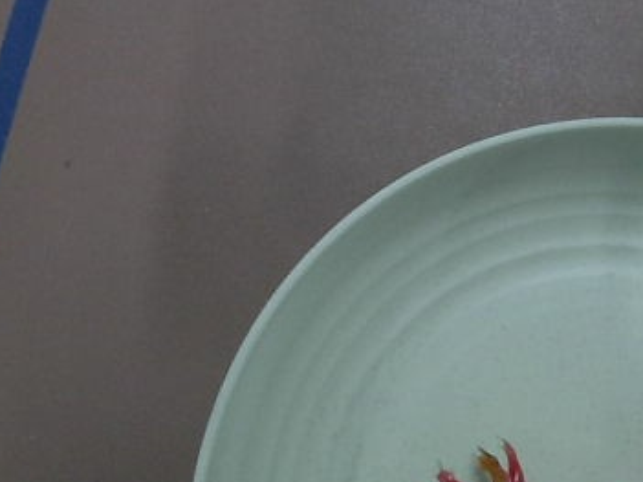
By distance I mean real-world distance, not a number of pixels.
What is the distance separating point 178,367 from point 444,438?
8.1 cm

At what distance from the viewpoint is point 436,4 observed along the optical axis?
0.859ft

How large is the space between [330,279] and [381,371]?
3.3 centimetres

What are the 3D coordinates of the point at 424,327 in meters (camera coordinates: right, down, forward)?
(0.030, 0.025, 0.243)

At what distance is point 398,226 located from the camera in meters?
0.232

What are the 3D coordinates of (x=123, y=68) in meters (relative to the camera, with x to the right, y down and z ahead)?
(-0.061, -0.053, 0.267)

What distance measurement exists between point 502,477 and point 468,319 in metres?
0.046

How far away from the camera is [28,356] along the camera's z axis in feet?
0.847

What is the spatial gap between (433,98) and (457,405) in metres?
0.093

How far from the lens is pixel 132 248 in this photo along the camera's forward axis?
0.260m

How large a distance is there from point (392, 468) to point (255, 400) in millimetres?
46

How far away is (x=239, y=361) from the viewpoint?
0.731 feet

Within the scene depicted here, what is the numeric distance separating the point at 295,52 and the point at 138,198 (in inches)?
2.60

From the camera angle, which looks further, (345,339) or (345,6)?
(345,6)

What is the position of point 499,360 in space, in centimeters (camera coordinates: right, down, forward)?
(5.2, 3.5, 24.2)

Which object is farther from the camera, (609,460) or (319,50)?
(319,50)

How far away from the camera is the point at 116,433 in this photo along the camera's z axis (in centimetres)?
25.3

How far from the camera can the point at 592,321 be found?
0.241 m

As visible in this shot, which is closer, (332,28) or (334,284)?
(334,284)

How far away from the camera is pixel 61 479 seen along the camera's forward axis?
0.253 meters

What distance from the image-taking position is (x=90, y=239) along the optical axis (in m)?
0.261
